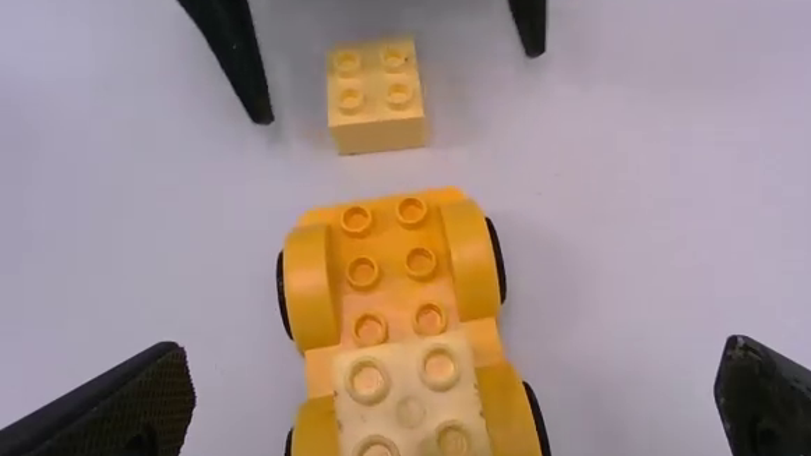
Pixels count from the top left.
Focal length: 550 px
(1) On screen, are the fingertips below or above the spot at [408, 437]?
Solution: above
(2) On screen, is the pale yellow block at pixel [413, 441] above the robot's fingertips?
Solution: no
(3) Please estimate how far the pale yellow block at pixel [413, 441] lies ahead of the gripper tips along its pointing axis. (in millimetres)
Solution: about 9mm
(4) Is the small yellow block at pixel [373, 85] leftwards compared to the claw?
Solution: yes
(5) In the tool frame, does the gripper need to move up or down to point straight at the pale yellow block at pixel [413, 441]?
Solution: down
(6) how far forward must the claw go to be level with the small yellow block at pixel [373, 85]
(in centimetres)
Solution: about 11cm
